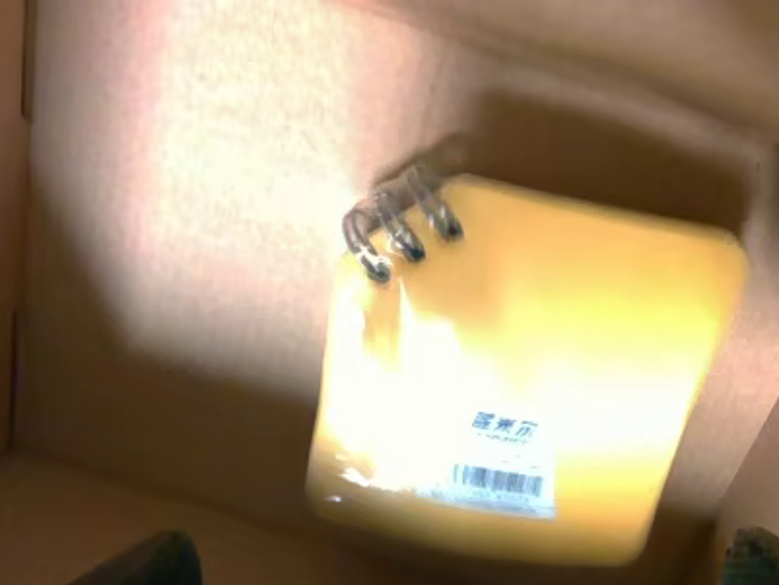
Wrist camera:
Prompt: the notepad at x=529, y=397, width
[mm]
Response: Just about 77 millimeters.

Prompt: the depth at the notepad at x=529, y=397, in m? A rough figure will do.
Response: 0.13 meters from the camera.

